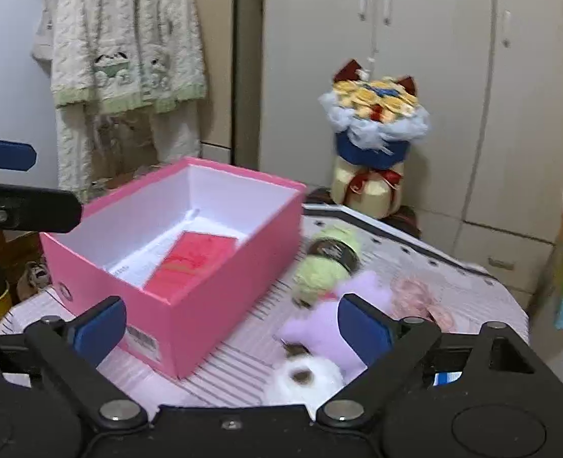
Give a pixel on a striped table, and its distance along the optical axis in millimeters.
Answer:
(236,375), 366 millimeters

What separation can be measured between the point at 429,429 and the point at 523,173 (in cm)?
117.1

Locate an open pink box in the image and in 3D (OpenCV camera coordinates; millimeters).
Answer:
(195, 295), at (-74, 58, 321)

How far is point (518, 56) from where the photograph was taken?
2.731 feet

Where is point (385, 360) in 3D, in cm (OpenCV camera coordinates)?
(2.4, 2.9, 7.9)

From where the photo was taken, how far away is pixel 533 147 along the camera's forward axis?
36.27 inches

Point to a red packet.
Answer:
[195, 262]

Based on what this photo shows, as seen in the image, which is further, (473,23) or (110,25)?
(110,25)

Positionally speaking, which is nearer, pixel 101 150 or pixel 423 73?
pixel 423 73

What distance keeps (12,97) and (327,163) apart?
52.43 inches

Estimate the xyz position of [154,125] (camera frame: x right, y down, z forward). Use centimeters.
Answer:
(-47.9, -39.5, 134.4)

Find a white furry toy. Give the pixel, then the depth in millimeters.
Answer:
(303, 377), 290 millimeters

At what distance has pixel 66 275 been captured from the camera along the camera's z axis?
0.36 meters

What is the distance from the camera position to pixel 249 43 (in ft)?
4.24

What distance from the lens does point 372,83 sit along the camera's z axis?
0.88m

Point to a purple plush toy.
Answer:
(320, 329)

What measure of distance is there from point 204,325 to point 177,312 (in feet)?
0.19

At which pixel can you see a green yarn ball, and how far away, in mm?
(324, 265), 447 mm

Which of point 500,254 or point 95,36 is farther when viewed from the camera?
point 500,254

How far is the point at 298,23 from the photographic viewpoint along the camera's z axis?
1038 mm

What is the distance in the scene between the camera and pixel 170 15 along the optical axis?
110.4 cm

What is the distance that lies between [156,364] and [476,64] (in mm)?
1059

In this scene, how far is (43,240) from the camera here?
363 millimetres
